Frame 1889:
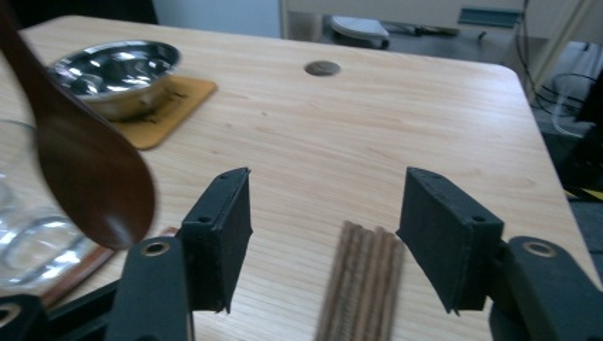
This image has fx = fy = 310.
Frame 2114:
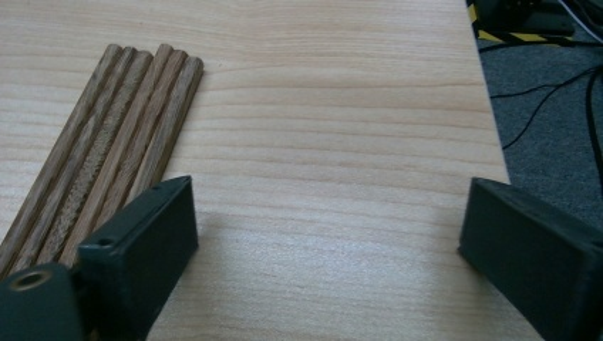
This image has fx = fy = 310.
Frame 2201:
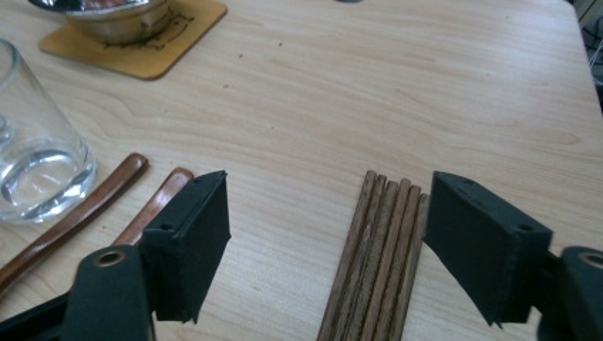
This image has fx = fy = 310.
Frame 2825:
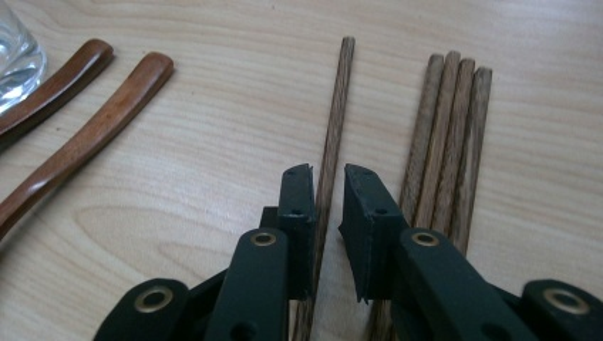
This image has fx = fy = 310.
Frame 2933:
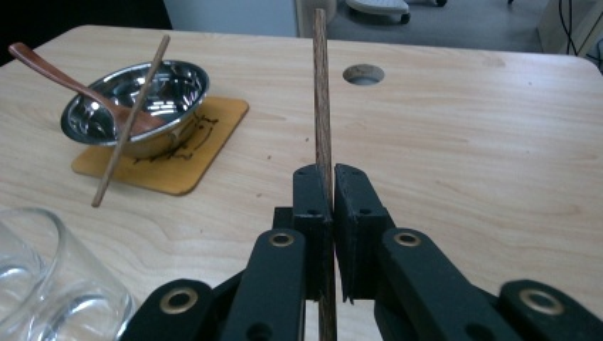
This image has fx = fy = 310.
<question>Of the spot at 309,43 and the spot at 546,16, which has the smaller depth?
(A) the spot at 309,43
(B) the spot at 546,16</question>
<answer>(A)</answer>
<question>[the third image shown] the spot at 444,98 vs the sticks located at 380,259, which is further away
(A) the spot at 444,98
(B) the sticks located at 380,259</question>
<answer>(A)</answer>
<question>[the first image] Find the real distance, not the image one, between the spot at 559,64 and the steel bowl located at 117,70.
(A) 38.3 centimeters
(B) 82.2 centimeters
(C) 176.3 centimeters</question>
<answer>(C)</answer>
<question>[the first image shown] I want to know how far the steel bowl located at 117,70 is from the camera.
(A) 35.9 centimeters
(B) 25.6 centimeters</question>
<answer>(A)</answer>
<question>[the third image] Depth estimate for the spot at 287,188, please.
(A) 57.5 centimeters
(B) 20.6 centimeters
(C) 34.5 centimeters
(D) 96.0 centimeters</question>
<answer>(B)</answer>
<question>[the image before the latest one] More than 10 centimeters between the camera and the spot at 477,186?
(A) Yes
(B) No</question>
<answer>(A)</answer>
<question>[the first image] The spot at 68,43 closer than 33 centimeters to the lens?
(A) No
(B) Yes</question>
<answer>(A)</answer>
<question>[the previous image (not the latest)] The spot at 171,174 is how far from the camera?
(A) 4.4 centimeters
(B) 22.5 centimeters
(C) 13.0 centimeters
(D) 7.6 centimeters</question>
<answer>(C)</answer>
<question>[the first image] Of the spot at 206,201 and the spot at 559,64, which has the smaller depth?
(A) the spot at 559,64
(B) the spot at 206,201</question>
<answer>(B)</answer>
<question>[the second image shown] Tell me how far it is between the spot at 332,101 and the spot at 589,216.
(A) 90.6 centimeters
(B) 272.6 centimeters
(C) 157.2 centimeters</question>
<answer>(A)</answer>
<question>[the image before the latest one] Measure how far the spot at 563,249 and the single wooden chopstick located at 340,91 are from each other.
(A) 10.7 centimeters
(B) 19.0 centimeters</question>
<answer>(A)</answer>
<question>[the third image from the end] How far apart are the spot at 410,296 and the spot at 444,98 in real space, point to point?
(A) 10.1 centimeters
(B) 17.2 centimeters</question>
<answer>(B)</answer>
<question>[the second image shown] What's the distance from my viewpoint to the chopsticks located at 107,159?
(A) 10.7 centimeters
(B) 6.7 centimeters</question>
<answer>(A)</answer>
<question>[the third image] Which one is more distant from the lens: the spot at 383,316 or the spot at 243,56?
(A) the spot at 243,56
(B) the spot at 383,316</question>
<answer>(A)</answer>
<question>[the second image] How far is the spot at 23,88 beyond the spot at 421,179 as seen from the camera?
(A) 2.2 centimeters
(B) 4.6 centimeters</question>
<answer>(A)</answer>
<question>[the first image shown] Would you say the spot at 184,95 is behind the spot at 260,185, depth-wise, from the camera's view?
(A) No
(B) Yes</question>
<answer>(B)</answer>
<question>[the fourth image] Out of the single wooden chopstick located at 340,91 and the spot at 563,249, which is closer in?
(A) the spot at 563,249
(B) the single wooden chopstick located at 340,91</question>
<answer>(A)</answer>
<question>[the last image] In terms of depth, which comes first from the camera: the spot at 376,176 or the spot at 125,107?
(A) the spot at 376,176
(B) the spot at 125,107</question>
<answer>(A)</answer>
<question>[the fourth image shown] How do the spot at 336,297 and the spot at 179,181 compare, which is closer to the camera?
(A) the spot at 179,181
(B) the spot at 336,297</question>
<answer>(B)</answer>
